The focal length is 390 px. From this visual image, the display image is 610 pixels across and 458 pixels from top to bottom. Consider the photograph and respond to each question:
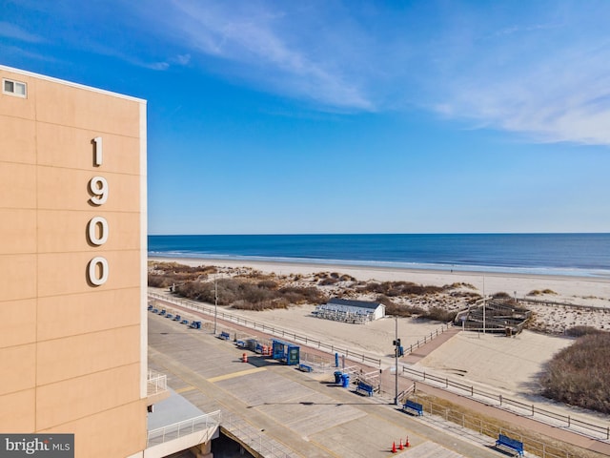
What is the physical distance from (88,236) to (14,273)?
2.29 m

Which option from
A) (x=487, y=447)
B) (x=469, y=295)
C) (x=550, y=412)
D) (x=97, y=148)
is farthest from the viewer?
(x=469, y=295)

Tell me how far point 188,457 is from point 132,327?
903 centimetres

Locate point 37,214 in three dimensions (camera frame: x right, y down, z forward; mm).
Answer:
(-8171, -452, 11906)

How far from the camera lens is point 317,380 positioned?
26.5 metres

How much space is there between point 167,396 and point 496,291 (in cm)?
6880

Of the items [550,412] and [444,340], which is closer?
[550,412]

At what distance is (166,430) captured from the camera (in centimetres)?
1742

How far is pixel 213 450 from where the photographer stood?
784 inches

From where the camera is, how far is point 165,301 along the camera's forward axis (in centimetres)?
6059

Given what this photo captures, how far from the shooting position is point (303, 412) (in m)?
21.3

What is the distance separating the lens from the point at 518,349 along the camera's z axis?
3688cm

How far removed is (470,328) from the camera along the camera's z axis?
44656 mm

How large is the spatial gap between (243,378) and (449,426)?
1333 cm

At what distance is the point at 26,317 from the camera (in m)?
11.8

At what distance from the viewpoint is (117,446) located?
47.1 ft

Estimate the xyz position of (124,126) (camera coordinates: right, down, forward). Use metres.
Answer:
(-6.43, -3.65, 13.86)

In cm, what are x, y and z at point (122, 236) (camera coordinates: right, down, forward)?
(-655, 26, 1398)

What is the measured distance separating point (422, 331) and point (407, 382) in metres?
17.9

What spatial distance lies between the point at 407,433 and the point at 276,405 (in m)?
7.28

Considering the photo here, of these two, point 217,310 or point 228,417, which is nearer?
point 228,417

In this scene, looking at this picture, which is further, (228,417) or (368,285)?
(368,285)

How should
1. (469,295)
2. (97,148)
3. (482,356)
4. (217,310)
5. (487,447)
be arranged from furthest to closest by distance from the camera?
(469,295), (217,310), (482,356), (487,447), (97,148)
